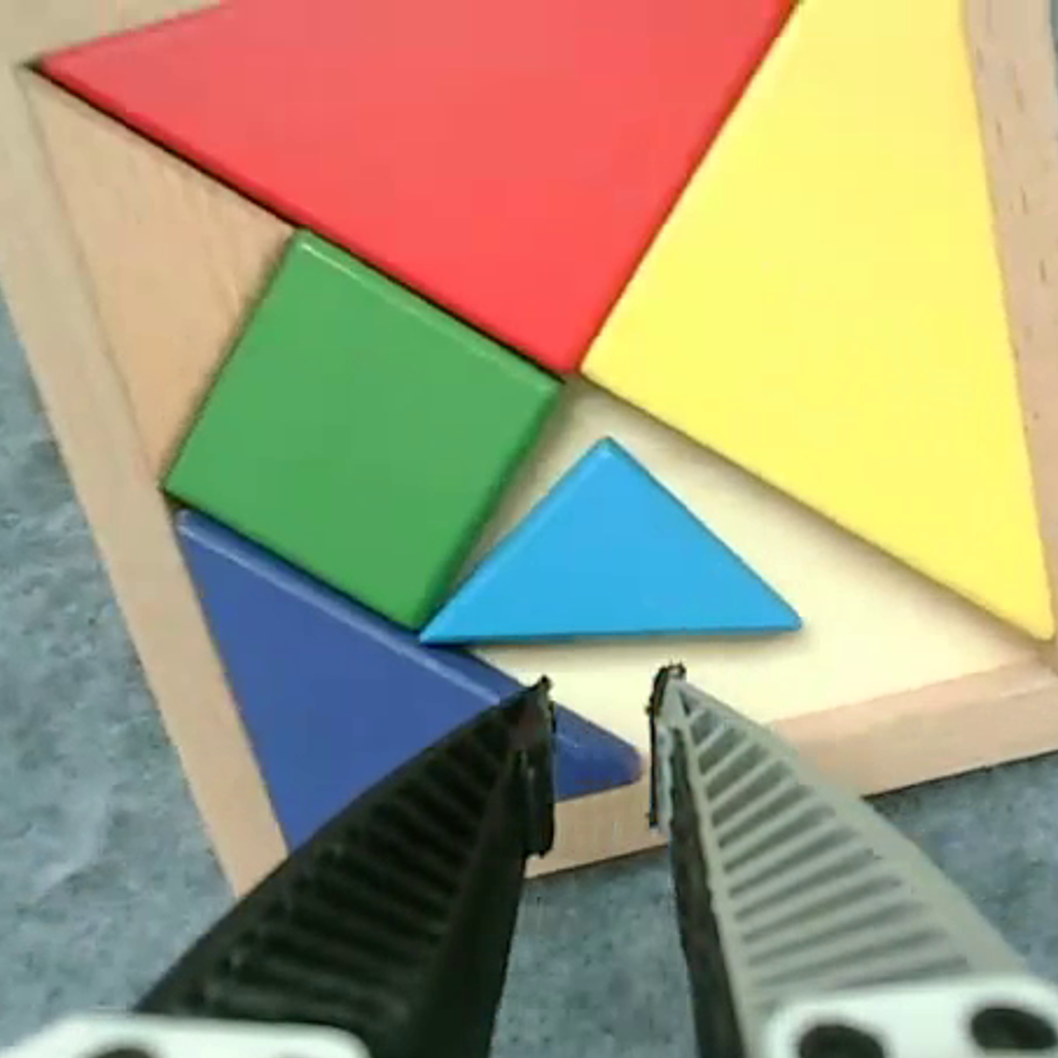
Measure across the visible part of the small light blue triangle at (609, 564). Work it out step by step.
True span ≈ 2.5 cm
Edges: (605, 440), (612, 638)
Span in the image = √((612 − 605)² + (638 − 440)²) = 198 px
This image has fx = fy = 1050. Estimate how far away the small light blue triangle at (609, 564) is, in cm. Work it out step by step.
Depth = focal length × true span ÷ span in the image = 1050 × 2.5 ÷ 198 = 13.3 cm
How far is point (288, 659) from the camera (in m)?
0.133
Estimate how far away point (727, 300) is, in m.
0.121
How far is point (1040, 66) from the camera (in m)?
0.115
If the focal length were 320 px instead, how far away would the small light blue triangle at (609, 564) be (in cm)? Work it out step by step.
Depth = focal length × true span ÷ span in the image = 320 × 2.5 ÷ 198 = 4.0 cm
